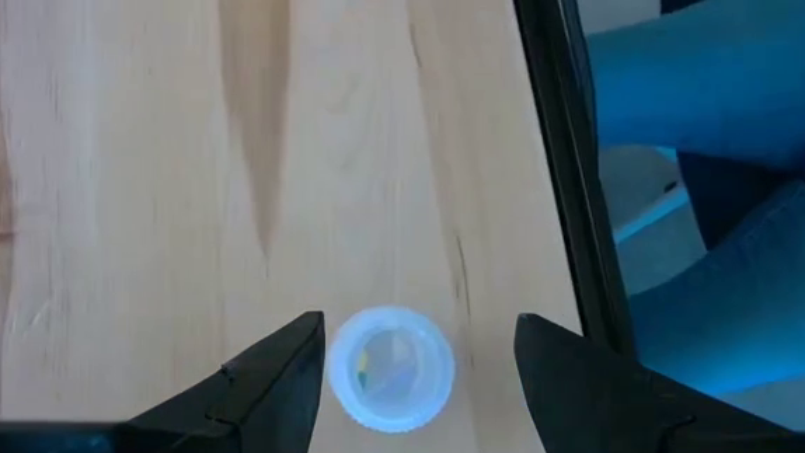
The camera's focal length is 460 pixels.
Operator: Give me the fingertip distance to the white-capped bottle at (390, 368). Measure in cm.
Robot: About 1.4 cm
